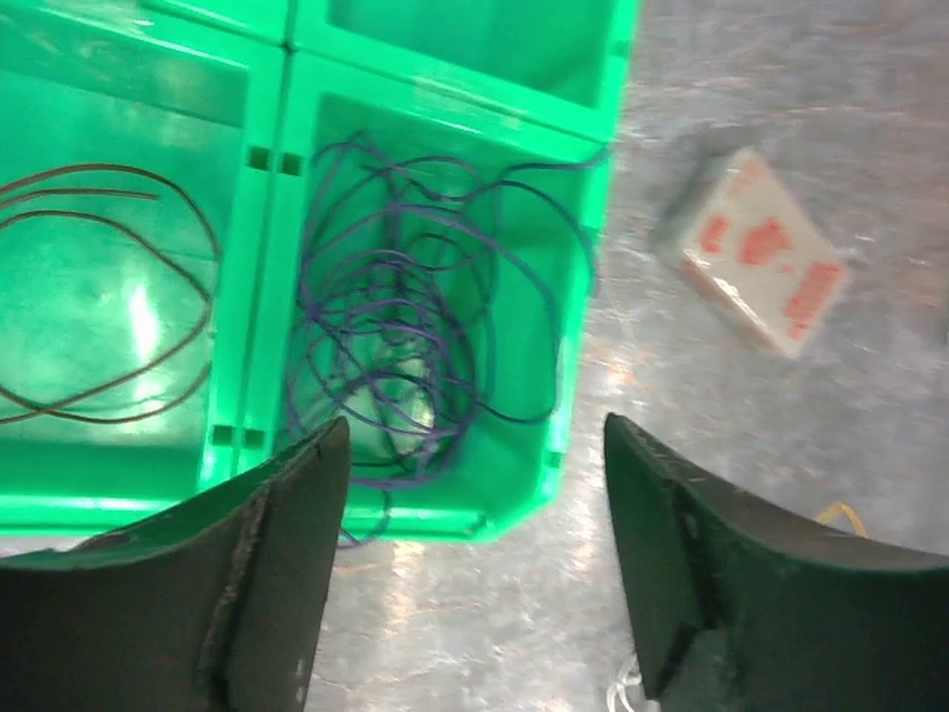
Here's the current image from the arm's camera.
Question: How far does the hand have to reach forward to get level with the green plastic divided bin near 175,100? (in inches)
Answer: approximately 5.3 inches

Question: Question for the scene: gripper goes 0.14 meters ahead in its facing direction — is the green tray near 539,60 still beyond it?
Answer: yes

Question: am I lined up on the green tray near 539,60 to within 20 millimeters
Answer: no

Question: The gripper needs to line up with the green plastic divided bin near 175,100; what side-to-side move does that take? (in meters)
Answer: left by 0.113 meters

